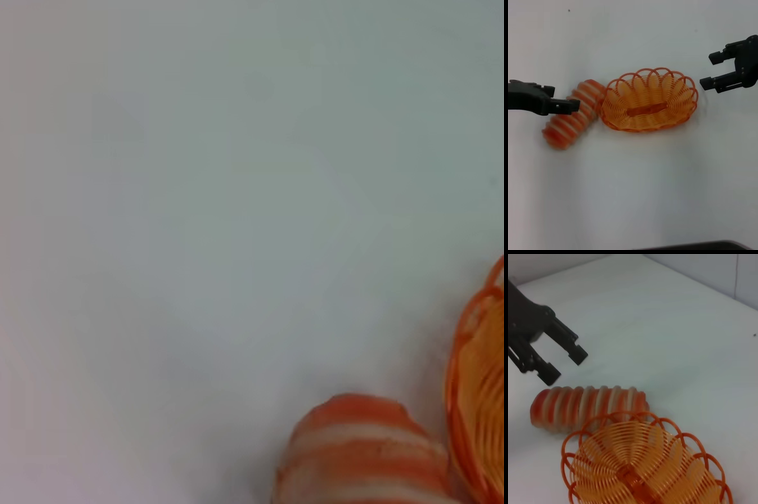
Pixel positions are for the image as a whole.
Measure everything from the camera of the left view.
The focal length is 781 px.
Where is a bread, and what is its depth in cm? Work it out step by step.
Position in the image: (364, 455)
Opposite edges: (287, 448), (441, 448)
Span in pixels = 441 − 287 = 154 px
True span ≈ 5.1 cm
Distance from the camera = focal length × true span ÷ span in pixels = 781 × 5.1 ÷ 154 = 25.9 cm
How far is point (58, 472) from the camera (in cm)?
24.3
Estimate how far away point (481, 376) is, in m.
0.31
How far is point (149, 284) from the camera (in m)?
0.30
